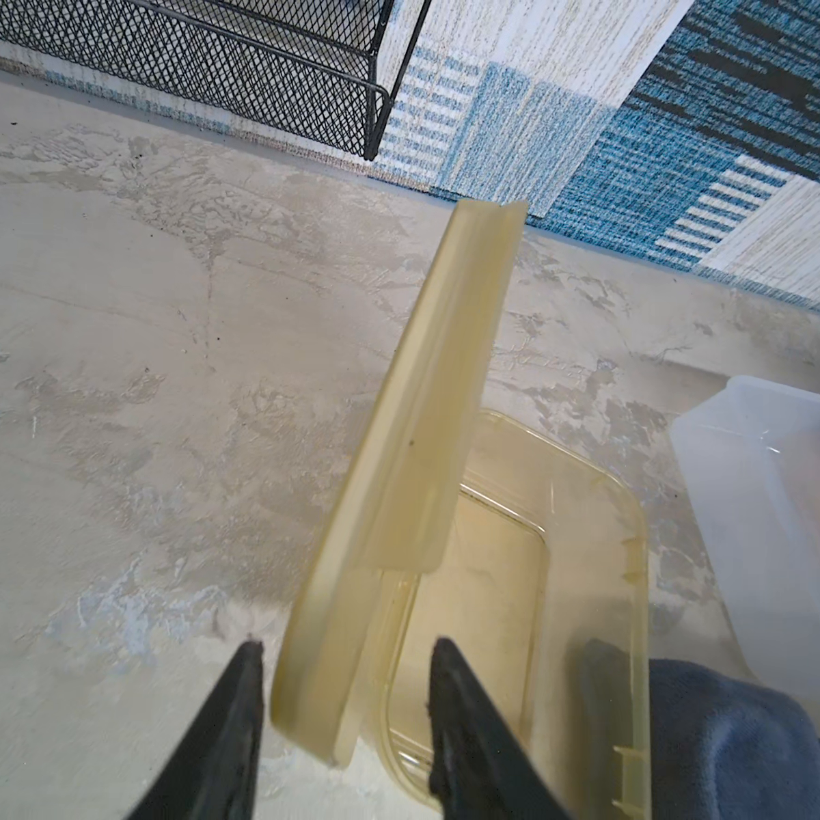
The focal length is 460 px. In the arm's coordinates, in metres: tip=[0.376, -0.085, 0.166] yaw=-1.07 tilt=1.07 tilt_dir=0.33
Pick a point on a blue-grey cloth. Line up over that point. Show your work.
Blue-grey cloth: pixel (742, 756)
Spot straight below the gripper: (350, 657)
Offset right in the image ≈ 0.203 m
Offset up in the image ≈ -0.023 m
Image right, in the arm's axes = (cos(yaw), sin(yaw)) = (cos(-1.07), sin(-1.07)) = (0.480, -0.877)
Image up, in the arm's axes = (-sin(yaw), cos(yaw)) = (0.877, 0.480)
Move = offset right × image right + offset up × image up = 0.203 × (0.480, -0.877) + (-0.023) × (0.877, 0.480) = (0.077, -0.189) m
Goal = tip + move = (0.376, -0.085) + (0.077, -0.189) = (0.453, -0.274) m
Length of the move = √(0.077² + (-0.189)²) = 0.204 m
Lined up already (within 0.02 m)? 0.204 ≥ 0.02, so no
